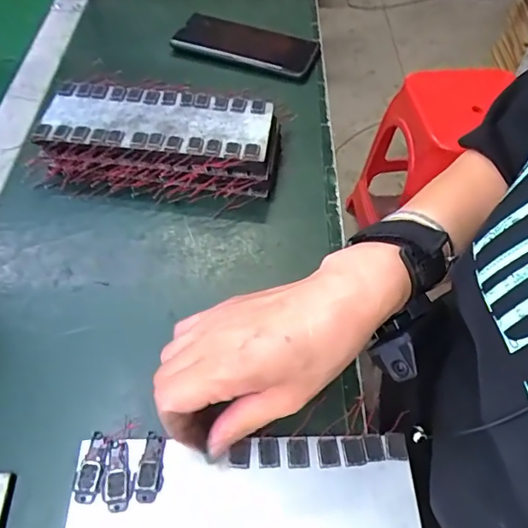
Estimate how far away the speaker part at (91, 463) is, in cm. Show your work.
Edge pixels: (99, 431), (82, 504)
Real size parallel to the image plane ≈ 4.4 cm
Size in the image = √((99 - 82)² + (504 - 431)²) = 75 px
Focal length ≈ 490 px
Distance from the camera = focal length × real size / size in the image = 490 × 4.4 / 75 = 28.7 cm
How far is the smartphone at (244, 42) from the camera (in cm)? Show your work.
Edge pixels: (178, 30), (314, 62)
Real size parallel to the image plane ≈ 16.6 cm
Size in the image = √((314 - 178)² + (62 - 30)²) = 140 px
Distance from the camera = focal length × real size / size in the image = 490 × 16.6 / 140 = 58.1 cm
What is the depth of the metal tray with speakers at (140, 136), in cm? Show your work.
Edge pixels: (32, 131), (279, 153)
Real size parallel to the image plane ≈ 22.8 cm
Size in the image = √((279 - 32)² + (153 - 131)²) = 248 px
Distance from the camera = focal length × real size / size in the image = 490 × 22.8 / 248 = 45.0 cm
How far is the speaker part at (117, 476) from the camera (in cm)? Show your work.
Edge pixels: (116, 440), (116, 512)
Real size parallel to the image plane ≈ 4.3 cm
Size in the image = 512 - 440 = 72 px
Distance from the camera = focal length × real size / size in the image = 490 × 4.3 / 72 = 29.3 cm
